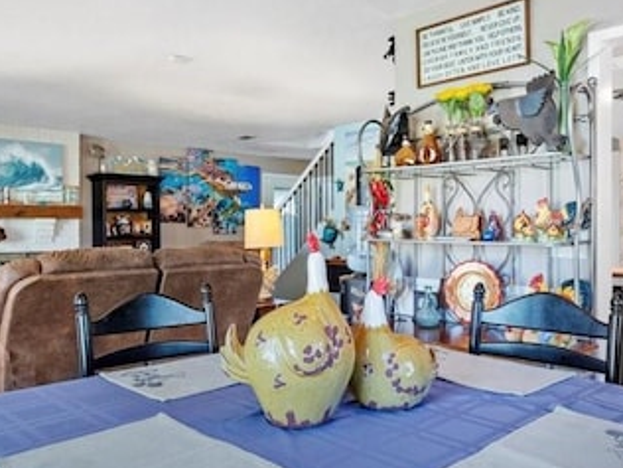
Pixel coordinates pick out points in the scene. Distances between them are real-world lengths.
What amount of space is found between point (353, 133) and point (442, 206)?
144 inches

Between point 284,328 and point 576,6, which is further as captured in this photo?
point 576,6

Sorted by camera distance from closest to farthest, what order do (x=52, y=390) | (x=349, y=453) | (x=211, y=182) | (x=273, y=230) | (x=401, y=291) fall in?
(x=349, y=453) → (x=52, y=390) → (x=401, y=291) → (x=273, y=230) → (x=211, y=182)

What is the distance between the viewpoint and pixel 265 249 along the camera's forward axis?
595cm

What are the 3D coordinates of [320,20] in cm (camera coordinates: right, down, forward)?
(5, -117, 314)

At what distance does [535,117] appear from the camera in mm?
2289

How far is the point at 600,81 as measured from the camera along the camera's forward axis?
2.33 meters

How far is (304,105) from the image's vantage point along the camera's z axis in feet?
17.4

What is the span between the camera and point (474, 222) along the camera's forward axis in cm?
267

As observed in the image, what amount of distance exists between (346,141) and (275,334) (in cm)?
556

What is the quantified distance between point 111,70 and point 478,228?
2814 millimetres

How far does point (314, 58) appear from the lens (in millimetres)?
3844

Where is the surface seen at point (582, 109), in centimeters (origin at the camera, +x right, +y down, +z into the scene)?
(110, -51, 236)

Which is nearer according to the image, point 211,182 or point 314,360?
point 314,360

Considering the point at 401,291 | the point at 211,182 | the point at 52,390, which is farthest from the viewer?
the point at 211,182

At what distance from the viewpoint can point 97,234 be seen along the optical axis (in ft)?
22.4

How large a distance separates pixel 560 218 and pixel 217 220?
20.2 ft

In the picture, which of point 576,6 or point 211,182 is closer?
point 576,6

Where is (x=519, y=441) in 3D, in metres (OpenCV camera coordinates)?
(0.34, 0.34, 0.99)

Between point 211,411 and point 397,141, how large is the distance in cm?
200

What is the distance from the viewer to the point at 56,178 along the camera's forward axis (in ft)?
21.3

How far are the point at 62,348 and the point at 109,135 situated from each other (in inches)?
174

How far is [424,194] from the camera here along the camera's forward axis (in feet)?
9.64
